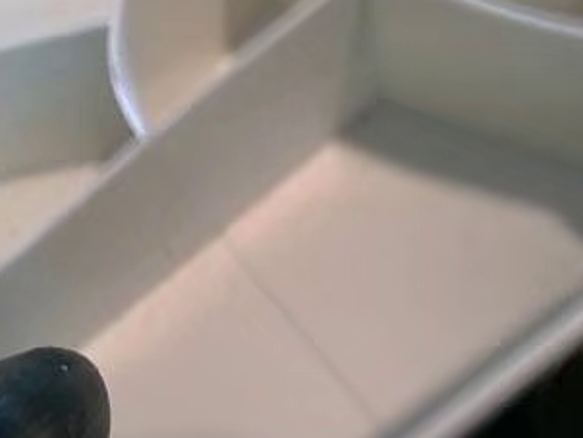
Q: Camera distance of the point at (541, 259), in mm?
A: 125 millimetres
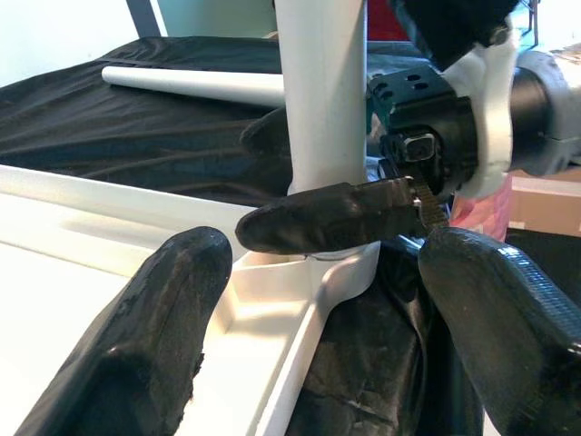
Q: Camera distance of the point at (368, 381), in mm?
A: 174 millimetres
